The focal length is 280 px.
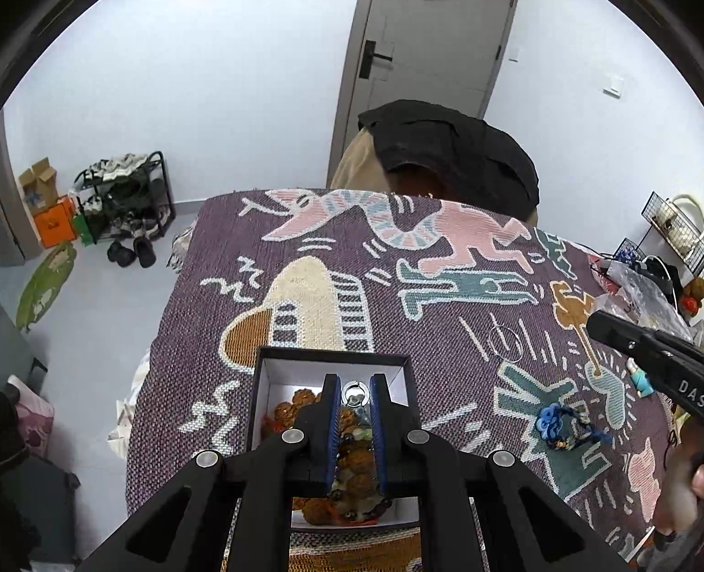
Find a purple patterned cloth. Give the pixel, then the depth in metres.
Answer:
(305, 248), 0.345 metres

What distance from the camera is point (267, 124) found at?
1.317 metres

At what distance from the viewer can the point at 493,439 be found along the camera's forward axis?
0.664 feet

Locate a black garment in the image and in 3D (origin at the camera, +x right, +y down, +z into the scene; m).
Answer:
(446, 148), at (0.211, -0.314, 0.553)

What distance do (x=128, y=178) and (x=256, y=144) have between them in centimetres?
77.8

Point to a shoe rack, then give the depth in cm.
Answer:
(123,198), 116.8 cm

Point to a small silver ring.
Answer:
(355, 393)

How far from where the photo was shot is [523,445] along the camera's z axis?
0.651 feet

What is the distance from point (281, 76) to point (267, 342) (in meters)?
1.486

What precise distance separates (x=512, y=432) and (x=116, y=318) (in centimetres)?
150.9

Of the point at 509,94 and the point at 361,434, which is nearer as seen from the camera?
the point at 361,434

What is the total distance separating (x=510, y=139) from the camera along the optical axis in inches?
23.11

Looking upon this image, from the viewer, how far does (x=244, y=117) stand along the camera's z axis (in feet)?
4.118

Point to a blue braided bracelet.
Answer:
(564, 425)

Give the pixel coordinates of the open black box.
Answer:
(332, 355)

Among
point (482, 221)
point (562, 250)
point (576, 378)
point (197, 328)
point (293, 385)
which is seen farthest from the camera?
point (562, 250)

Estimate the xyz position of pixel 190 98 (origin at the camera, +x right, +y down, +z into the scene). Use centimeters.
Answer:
(-86.4, -104.1, 107.5)

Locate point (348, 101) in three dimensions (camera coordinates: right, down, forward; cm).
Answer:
(-1.9, -101.4, 129.0)

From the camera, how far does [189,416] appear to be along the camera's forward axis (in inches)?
6.93

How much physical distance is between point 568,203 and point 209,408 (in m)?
1.339

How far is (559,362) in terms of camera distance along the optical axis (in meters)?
0.277

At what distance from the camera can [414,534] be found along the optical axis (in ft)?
0.458

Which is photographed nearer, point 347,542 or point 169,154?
point 347,542
